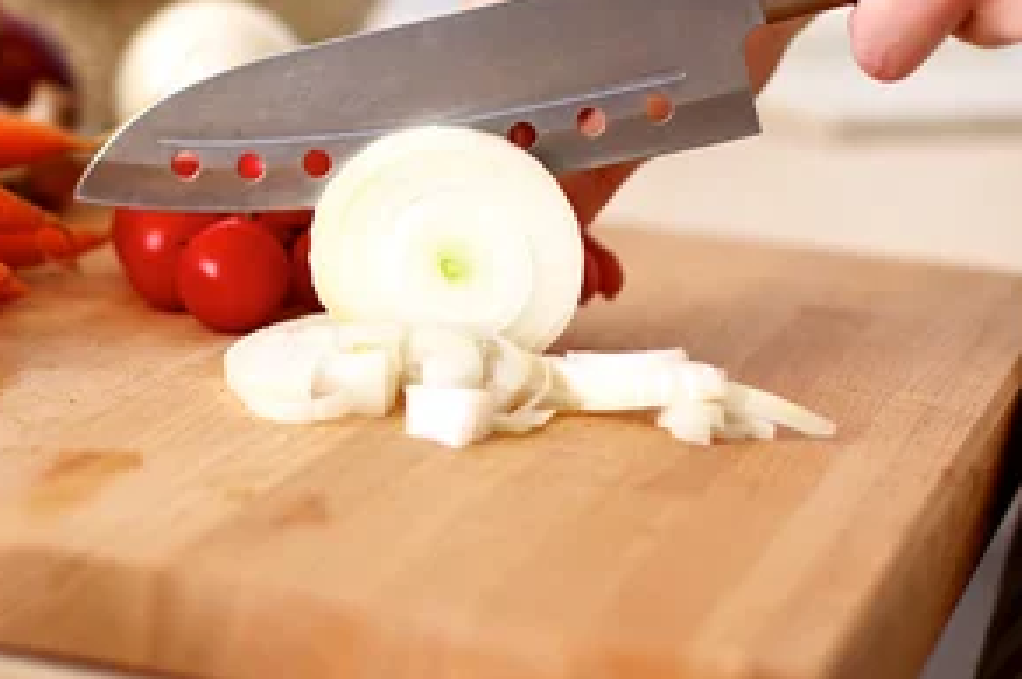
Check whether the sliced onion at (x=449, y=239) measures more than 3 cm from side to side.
yes

